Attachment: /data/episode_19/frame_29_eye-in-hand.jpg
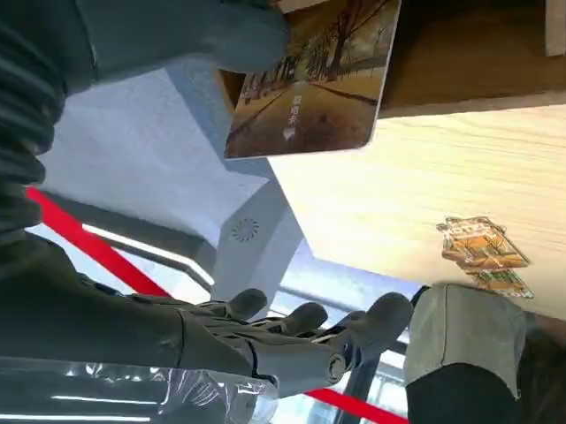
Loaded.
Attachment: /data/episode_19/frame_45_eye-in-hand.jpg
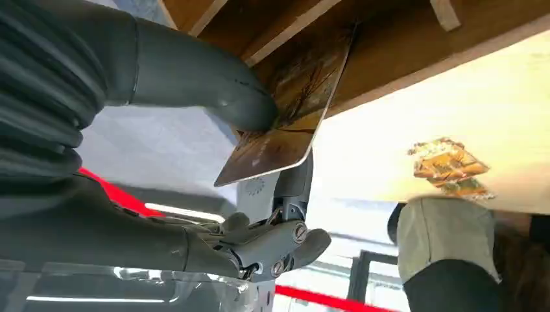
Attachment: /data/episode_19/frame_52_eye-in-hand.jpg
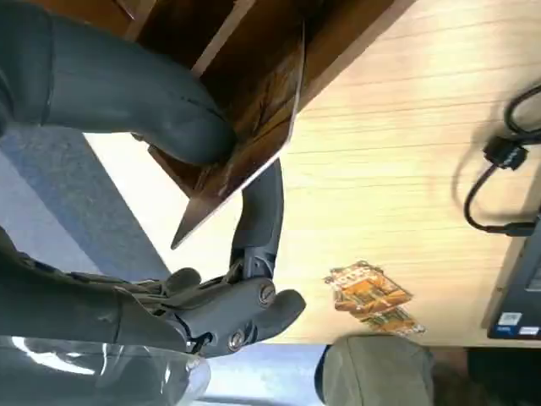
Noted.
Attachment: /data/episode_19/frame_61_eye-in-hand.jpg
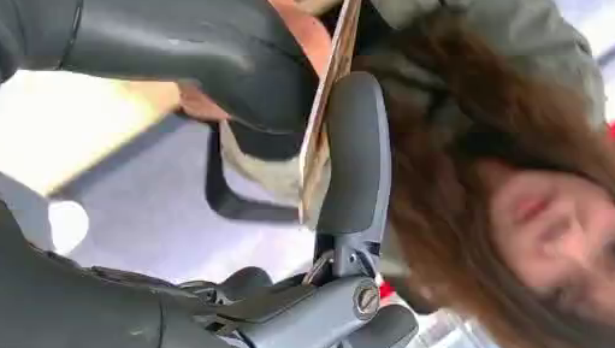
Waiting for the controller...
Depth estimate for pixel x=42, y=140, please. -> Approx. 0.539 metres.
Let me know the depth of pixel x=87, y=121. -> Approx. 0.556 metres.
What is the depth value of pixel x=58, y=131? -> Approx. 0.542 metres.
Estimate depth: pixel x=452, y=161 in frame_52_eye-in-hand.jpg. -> Approx. 0.292 metres.
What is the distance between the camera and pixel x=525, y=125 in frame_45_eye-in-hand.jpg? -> Approx. 0.280 metres.
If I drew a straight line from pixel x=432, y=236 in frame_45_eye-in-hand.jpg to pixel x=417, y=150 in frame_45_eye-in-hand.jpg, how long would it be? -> Approx. 0.137 metres.
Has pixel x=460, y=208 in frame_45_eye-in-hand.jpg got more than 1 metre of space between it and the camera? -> No.
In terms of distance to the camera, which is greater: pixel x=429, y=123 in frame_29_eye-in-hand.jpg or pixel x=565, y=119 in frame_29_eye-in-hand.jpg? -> Pixel x=429, y=123 in frame_29_eye-in-hand.jpg.
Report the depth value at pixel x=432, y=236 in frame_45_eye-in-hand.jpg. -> Approx. 0.400 metres.
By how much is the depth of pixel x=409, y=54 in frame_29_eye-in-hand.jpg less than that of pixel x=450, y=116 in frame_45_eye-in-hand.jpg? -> 0.185 metres.
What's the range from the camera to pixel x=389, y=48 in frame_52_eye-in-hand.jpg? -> Approx. 0.233 metres.
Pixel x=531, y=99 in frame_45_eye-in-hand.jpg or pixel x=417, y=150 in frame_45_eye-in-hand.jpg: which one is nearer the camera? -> Pixel x=531, y=99 in frame_45_eye-in-hand.jpg.
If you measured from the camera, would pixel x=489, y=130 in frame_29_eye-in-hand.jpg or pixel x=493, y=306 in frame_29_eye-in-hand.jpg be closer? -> Pixel x=489, y=130 in frame_29_eye-in-hand.jpg.
